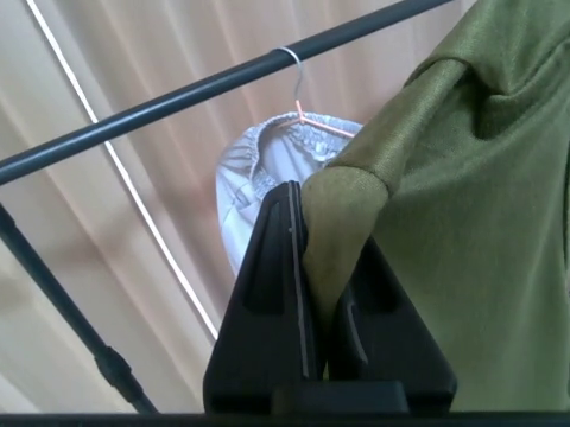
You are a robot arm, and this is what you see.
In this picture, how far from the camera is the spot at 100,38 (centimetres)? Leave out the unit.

52.1

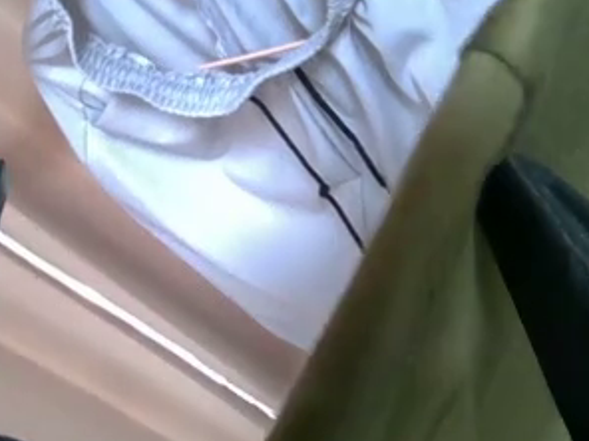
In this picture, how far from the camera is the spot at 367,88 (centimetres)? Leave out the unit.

31.7

